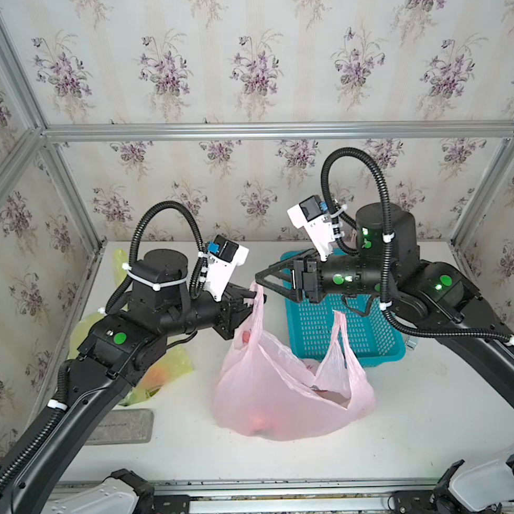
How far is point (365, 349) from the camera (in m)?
0.981
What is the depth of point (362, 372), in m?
0.584
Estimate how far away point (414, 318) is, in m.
0.462
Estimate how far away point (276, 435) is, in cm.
81.4
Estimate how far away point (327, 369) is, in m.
0.674
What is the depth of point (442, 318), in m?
0.443
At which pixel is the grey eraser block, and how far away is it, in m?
(116, 426), 0.820 m
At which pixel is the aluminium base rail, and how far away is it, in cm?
(303, 512), 75.6 cm
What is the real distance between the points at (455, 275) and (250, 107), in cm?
69.5
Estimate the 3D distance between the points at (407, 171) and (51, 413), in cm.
102.8
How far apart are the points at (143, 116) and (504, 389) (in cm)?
93.7
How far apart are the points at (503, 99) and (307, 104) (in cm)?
47.8
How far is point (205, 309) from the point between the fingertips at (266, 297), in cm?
12.7
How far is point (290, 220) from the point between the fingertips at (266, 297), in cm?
15.5
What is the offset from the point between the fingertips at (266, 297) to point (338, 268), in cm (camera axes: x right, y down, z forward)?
10.1, -4.7, -11.3
